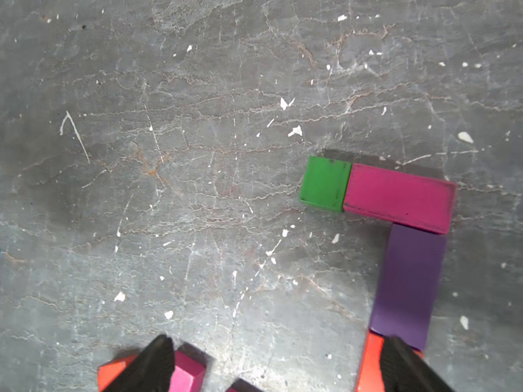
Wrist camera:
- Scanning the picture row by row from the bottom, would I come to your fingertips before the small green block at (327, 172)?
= yes
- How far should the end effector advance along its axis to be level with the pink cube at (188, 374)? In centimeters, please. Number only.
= 5
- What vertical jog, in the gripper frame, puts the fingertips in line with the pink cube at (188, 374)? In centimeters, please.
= down 10
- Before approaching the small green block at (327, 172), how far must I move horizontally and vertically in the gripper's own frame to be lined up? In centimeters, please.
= right 3 and up 2
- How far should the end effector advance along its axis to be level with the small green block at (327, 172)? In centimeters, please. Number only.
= 10
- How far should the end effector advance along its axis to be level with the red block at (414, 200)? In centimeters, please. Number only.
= 8
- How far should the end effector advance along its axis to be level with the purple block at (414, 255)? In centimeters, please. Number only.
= 6
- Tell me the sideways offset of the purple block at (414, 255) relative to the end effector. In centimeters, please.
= right 8
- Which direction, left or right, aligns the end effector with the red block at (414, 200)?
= right
